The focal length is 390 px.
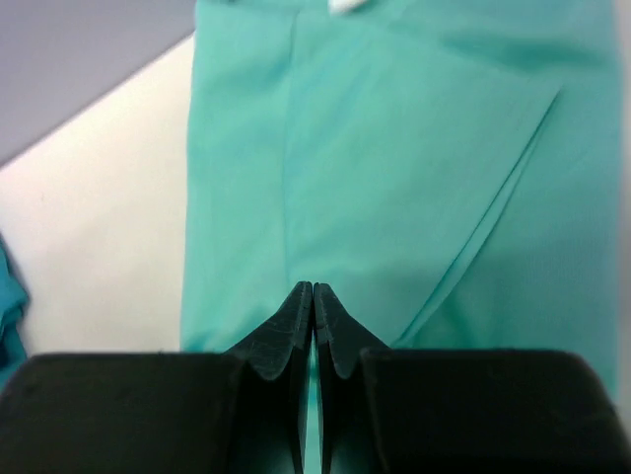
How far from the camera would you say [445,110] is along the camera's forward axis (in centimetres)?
19.4

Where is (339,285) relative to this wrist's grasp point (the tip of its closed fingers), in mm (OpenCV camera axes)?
(16, 7, 50)

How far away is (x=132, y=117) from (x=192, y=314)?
16.3 cm

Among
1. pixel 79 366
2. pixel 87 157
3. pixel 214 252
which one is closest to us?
pixel 79 366

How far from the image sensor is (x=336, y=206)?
0.686 ft

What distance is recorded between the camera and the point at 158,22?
27.1cm

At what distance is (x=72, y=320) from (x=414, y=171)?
0.999 feet

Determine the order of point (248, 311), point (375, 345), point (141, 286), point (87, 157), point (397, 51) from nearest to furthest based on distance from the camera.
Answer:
point (375, 345) < point (397, 51) < point (248, 311) < point (141, 286) < point (87, 157)

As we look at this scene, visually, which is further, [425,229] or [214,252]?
[214,252]

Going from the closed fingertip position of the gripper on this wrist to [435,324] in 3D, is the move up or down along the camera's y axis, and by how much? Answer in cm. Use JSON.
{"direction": "down", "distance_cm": 2.4}

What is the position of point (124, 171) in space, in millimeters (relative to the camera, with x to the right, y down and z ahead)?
(-149, -51, 304)

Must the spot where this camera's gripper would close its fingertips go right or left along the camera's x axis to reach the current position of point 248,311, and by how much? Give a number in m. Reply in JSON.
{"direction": "left", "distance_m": 0.035}

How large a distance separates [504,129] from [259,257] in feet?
0.477

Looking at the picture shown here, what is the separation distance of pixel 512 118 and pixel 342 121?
0.285 feet

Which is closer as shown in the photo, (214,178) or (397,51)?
(397,51)

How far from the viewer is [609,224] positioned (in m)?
0.164

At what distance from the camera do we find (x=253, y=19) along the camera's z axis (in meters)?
0.250

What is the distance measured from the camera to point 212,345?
251 mm

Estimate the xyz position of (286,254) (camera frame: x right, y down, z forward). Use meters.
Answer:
(-0.015, 0.010, 0.218)

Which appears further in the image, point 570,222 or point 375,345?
point 570,222

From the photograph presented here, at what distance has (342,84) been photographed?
22.1 cm

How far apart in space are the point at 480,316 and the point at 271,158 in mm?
148

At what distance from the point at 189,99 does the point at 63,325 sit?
22.2cm

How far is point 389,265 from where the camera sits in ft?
0.627

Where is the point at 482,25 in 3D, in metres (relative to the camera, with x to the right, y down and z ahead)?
(0.083, -0.103, 0.189)

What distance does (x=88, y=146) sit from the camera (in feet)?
1.073

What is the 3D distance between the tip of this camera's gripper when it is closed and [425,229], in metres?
0.072
